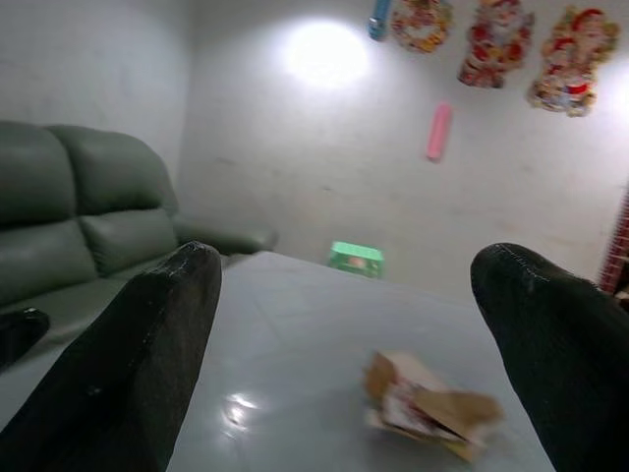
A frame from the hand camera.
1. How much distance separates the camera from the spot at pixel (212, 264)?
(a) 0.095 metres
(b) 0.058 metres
(a)
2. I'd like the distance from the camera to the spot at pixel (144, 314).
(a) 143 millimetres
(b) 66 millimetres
(b)
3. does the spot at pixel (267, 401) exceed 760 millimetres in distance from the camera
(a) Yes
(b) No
(b)
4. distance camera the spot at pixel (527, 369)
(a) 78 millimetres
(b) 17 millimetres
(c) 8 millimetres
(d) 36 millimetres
(a)
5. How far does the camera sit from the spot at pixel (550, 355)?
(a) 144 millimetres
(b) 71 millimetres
(b)
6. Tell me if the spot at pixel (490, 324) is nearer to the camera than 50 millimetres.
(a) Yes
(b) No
(b)
